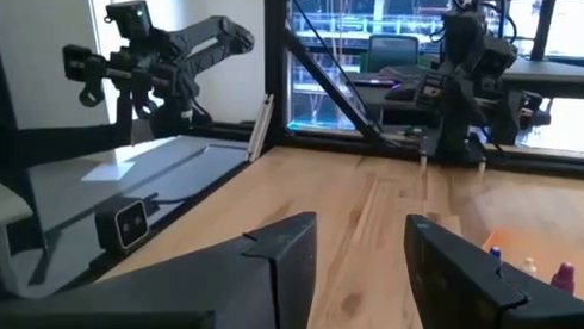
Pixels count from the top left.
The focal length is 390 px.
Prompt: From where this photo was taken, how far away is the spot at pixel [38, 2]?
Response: ~2.802 meters

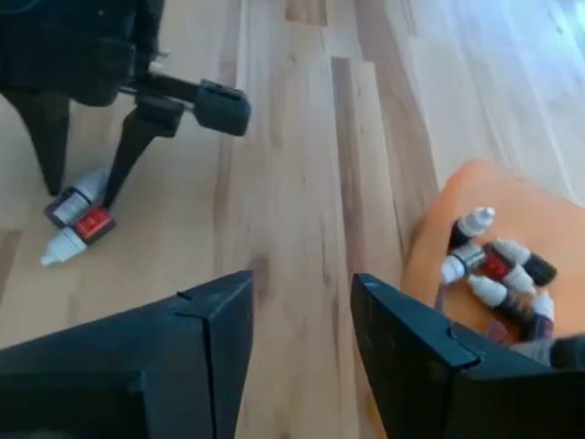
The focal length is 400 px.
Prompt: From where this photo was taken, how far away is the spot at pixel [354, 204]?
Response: ~0.308 meters

